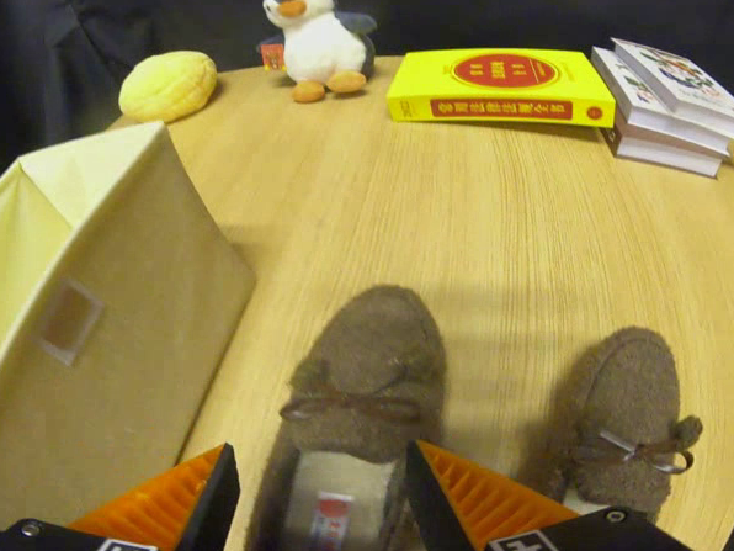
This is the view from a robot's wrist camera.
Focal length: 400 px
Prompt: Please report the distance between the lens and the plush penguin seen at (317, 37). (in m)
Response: 0.450

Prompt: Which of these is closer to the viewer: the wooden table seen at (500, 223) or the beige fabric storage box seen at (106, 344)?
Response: beige fabric storage box

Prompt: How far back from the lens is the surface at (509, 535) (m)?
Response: 0.078

